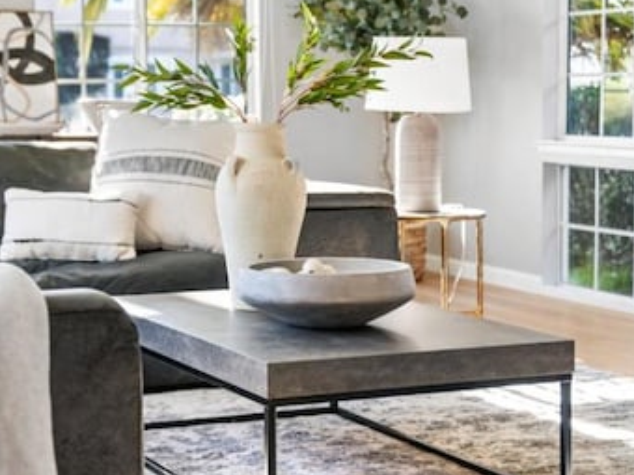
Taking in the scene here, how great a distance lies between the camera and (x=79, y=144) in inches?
238

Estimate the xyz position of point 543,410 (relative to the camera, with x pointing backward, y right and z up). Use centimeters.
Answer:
(-516, 72, -55)

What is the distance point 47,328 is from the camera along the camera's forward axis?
262 centimetres

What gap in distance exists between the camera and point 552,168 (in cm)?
794

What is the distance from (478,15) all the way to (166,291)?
3.71 meters

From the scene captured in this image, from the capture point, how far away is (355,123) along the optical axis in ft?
29.5

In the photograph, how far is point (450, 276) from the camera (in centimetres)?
862

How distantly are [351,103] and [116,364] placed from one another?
6.35 metres

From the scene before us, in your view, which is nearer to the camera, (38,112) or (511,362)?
(511,362)

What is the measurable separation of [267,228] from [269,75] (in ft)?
15.3

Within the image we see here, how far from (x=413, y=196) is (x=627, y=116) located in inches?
49.0

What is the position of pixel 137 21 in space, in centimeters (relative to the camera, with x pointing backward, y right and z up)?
(-856, -96, 116)

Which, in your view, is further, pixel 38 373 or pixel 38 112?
pixel 38 112

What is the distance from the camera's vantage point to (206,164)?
5632 mm

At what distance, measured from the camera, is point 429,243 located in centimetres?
902

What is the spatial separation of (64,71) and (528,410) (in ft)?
13.5

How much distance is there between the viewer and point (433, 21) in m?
8.28

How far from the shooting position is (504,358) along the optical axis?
3.70 meters

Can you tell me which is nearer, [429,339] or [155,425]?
[429,339]

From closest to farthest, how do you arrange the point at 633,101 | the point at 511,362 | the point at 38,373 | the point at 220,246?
the point at 38,373
the point at 511,362
the point at 220,246
the point at 633,101

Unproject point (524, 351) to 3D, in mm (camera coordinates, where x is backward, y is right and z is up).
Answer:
(-3725, 475, -260)

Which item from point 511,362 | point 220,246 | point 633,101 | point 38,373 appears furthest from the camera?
point 633,101

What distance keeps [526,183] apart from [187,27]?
2.06 metres
